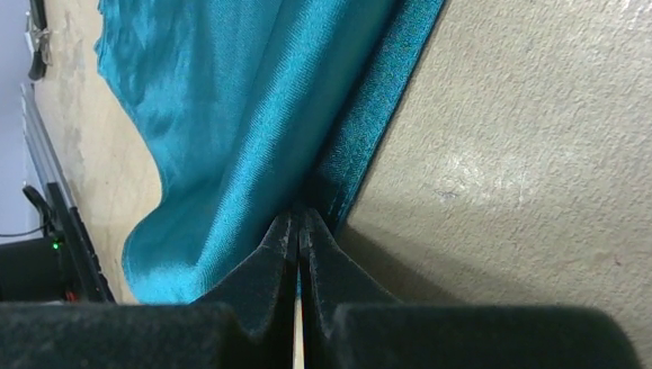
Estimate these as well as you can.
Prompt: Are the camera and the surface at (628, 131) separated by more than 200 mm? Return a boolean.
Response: false

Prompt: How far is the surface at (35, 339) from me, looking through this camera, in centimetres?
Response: about 3.2 cm

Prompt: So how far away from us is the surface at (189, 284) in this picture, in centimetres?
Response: about 16.1 cm

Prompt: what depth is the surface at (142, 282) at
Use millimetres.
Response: about 189 mm

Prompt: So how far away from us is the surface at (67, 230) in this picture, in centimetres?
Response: about 44.8 cm

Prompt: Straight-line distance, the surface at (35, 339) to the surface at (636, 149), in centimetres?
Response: about 8.8 cm

